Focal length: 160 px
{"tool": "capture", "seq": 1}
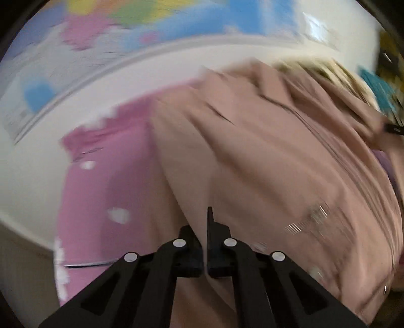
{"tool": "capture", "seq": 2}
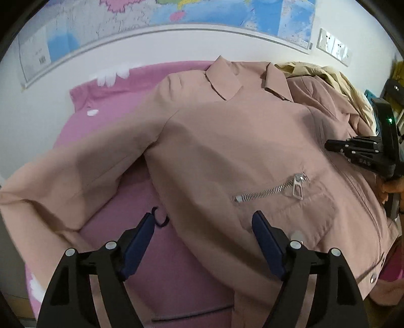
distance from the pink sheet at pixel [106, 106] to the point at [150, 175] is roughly 23 cm
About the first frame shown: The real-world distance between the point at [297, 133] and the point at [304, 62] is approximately 34 cm.
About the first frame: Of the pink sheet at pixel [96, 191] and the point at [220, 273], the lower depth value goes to the point at [220, 273].
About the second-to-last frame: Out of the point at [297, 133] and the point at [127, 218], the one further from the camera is the point at [297, 133].
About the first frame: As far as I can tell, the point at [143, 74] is 27 cm from the camera.
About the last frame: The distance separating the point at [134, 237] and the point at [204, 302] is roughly 9 cm.
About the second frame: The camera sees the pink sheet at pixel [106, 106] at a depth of 27 cm.
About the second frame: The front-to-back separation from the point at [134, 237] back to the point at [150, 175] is 9 cm.
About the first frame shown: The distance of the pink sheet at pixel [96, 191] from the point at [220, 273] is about 26 cm.
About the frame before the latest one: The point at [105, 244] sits 17 cm from the camera.
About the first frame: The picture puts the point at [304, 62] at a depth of 32 cm.
